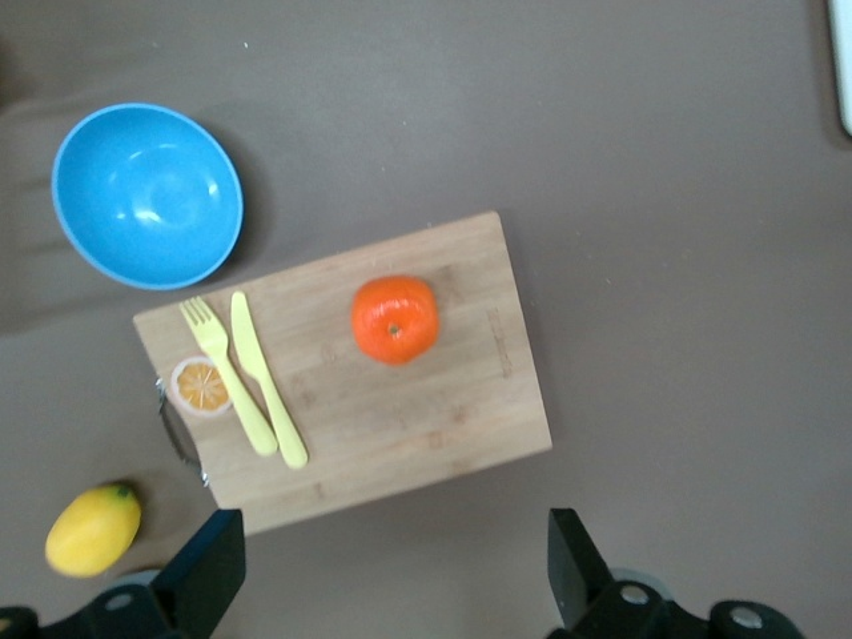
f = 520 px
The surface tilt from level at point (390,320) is 7°.
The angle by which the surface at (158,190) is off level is 11°.
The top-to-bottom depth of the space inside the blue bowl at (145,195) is 4 centimetres.
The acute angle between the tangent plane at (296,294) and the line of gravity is 90°.
